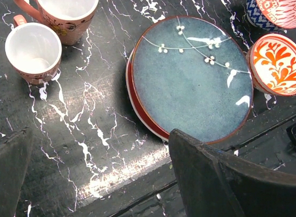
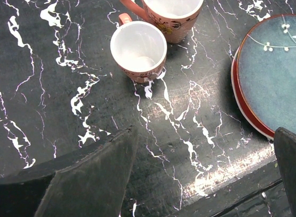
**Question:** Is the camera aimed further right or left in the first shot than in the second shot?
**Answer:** Right

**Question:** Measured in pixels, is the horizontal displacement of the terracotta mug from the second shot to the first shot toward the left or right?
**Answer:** Left

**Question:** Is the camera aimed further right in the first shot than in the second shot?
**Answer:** Yes

